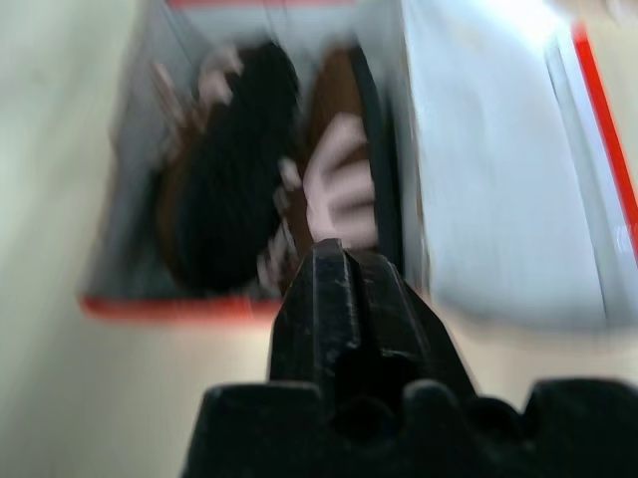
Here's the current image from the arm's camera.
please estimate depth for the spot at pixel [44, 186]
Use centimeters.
Maybe 27.3 cm.
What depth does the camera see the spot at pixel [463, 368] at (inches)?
2.6 in.
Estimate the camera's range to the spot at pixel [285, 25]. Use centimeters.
26.0 cm.
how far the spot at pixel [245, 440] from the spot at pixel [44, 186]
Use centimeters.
~29.2 cm
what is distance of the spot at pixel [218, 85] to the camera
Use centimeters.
Looks like 23.3 cm.
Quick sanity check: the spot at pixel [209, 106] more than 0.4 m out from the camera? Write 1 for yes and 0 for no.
0
